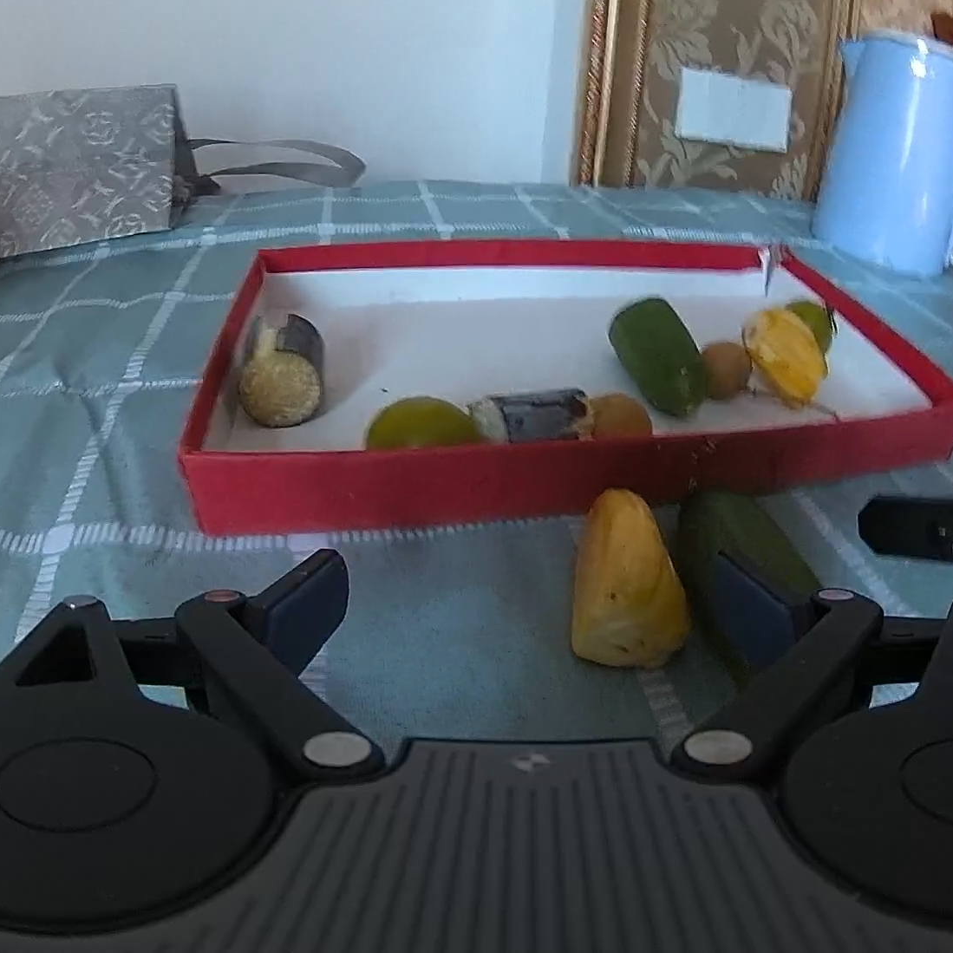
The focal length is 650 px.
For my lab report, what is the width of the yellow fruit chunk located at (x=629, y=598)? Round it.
3 cm
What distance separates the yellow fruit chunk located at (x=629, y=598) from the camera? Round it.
15 cm
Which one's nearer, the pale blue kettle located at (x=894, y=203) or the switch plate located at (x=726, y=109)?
The pale blue kettle
